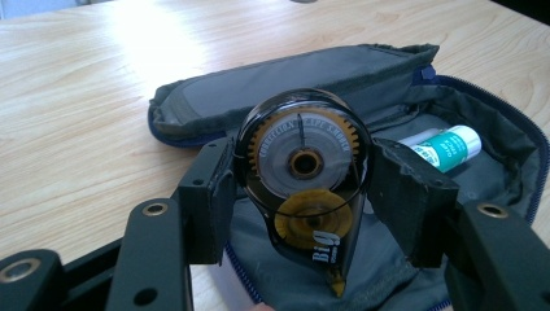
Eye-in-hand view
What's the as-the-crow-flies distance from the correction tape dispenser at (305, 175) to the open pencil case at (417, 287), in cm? Around 9.1 centimeters, point to point.
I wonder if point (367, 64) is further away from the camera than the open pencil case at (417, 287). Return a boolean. True
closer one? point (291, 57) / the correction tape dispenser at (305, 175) That's the correction tape dispenser at (305, 175).
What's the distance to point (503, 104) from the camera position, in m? The depth is 0.197 meters.
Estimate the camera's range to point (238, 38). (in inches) It's about 11.9 inches away.
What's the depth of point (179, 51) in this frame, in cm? I'd estimate 28.0 centimeters.
